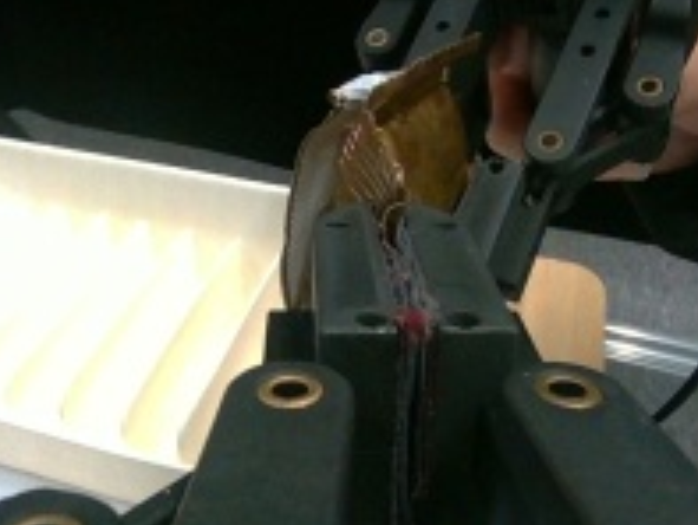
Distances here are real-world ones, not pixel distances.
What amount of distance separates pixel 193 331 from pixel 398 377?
0.279 metres

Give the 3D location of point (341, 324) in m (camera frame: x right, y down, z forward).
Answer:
(-0.001, 0.006, 0.080)

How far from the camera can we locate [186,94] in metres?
1.238

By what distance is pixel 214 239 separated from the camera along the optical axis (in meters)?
0.400

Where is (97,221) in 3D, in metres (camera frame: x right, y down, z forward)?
(-0.134, -0.022, 0.404)

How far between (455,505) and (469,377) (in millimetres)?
15

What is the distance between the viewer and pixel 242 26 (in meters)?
1.127

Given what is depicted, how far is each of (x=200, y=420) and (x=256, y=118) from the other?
97.0 cm

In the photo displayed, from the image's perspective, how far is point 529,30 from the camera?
19.7 centimetres

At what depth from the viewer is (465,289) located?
0.085 meters

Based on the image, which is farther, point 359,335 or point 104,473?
point 104,473

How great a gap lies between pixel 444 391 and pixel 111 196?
35.6cm

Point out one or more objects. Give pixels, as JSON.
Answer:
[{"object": "foil", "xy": [395, 140]}]

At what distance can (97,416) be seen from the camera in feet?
1.045

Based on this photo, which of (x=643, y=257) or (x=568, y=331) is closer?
(x=568, y=331)

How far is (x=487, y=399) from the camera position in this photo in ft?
0.260

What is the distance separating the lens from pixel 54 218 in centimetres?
41.3

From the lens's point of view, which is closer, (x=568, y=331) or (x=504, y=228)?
(x=504, y=228)
